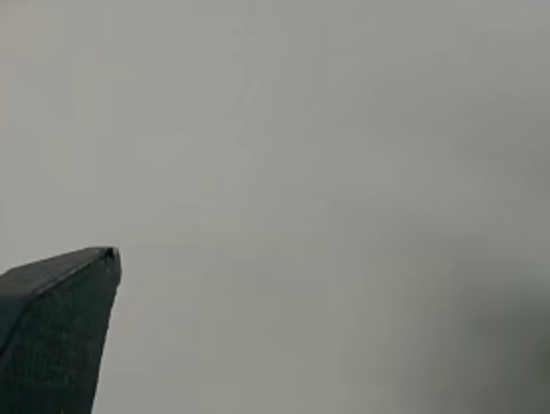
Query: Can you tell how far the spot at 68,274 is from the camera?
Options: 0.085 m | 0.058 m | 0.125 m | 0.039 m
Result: 0.085 m
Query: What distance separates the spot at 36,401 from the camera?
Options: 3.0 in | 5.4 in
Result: 3.0 in
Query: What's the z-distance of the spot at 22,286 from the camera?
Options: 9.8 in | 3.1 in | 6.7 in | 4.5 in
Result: 3.1 in
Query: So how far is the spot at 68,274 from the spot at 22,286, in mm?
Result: 6 mm
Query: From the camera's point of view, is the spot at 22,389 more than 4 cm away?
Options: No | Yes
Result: Yes
